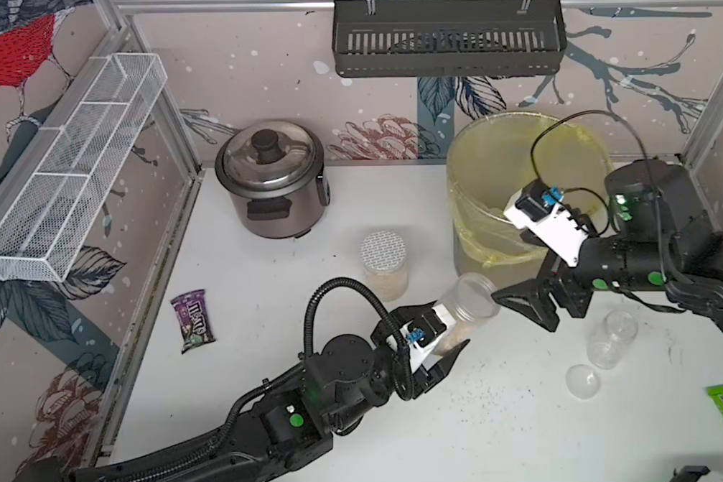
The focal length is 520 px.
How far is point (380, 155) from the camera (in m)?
1.276
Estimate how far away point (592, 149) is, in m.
0.874
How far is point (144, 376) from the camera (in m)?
0.920
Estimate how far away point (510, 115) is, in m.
0.923
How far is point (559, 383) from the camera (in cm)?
90.1
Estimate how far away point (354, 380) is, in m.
0.543
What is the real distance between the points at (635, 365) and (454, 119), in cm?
63.5
